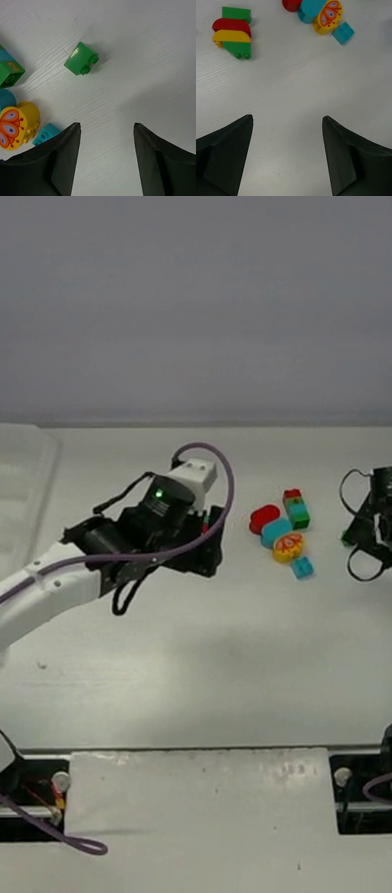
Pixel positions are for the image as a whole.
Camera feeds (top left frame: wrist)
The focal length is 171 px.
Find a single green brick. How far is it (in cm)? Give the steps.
Position in the image: (81, 58)
Endpoints: (73, 72), (90, 48)
Size in the image = sqrt((90 - 73)^2 + (72 - 48)^2) = 29 px
Physical size ≈ 3.2 cm
Distance from the camera = focal length * physical size / size in the image = 171 * 3.2 / 29 = 18.9 cm
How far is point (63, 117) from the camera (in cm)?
23.5
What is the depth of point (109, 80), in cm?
21.4
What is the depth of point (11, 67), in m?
0.21
